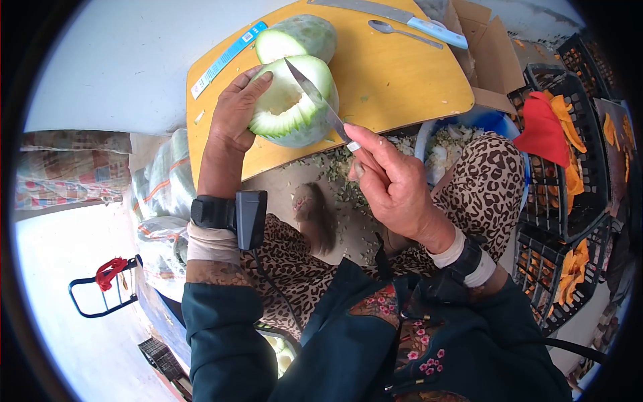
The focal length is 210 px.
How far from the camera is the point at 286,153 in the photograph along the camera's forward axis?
342 millimetres

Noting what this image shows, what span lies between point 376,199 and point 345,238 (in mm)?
457

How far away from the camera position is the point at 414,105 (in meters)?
0.282

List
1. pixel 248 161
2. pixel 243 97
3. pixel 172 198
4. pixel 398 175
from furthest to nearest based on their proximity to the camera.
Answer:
pixel 172 198, pixel 248 161, pixel 243 97, pixel 398 175

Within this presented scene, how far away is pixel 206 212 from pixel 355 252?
0.513m

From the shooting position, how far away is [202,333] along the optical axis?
16.0 cm

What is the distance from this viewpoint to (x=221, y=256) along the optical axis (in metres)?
0.213

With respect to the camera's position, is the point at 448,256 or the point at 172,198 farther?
the point at 172,198

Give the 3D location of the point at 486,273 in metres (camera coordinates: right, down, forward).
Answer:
(0.212, 0.090, 0.206)

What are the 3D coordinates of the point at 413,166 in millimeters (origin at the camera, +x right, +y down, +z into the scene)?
(76, -37, 174)

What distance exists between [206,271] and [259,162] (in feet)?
0.727

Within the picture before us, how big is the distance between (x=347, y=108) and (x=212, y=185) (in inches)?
9.20

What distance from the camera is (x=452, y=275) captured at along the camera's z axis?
0.215 metres

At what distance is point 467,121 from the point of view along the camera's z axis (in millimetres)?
475

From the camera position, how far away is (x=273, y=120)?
0.216 meters

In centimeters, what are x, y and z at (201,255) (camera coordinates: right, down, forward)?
(-14.6, 5.5, 19.9)

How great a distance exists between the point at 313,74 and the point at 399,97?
0.155 meters

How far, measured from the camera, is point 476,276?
210 millimetres

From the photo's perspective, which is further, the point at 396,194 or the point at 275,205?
the point at 275,205

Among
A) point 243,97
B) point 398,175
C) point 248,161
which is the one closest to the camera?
point 398,175

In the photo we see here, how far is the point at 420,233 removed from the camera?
0.663 ft

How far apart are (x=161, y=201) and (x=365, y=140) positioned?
73.8cm
